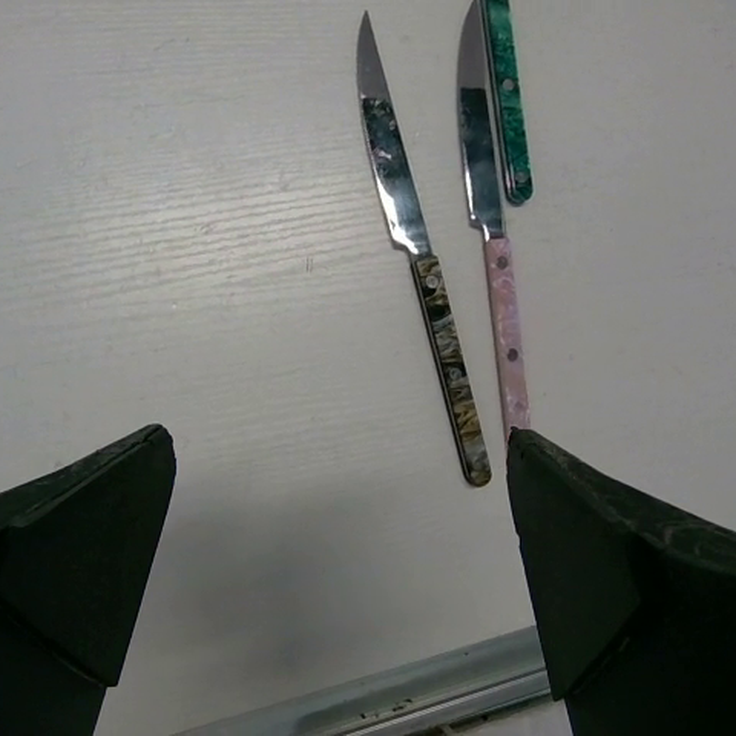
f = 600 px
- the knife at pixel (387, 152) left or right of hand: Right
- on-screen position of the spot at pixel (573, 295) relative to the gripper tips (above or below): Above
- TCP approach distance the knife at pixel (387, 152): 0.183 m
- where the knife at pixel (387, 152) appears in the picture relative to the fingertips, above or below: Above
